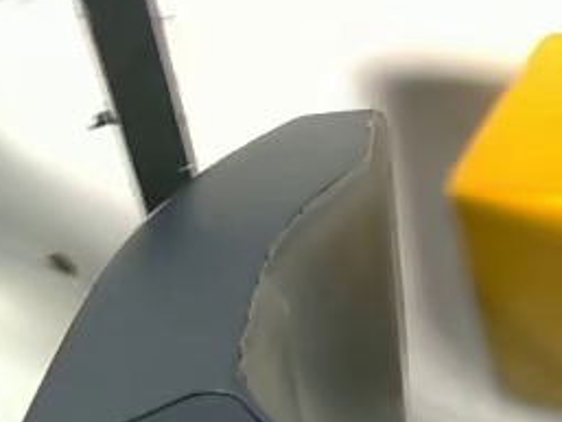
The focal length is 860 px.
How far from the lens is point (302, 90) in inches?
6.35

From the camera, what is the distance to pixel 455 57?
0.14m

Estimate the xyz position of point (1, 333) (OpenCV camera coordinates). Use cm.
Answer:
(-9.6, 4.2, 30.9)

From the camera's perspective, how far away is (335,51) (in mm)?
151

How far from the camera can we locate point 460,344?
0.608ft

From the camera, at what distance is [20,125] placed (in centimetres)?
21.8

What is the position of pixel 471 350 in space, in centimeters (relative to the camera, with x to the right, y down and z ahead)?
(4.2, 3.1, 18.5)

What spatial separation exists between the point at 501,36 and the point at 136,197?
0.11m

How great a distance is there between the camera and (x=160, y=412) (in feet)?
0.25

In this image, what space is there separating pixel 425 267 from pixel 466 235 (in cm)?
7.1

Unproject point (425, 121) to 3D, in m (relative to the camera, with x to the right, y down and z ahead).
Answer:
(0.026, -0.016, 0.151)

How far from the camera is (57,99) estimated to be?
0.20m

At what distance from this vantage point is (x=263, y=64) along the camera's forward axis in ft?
0.53

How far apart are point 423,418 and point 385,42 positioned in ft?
0.34

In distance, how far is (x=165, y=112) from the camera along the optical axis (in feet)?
0.61
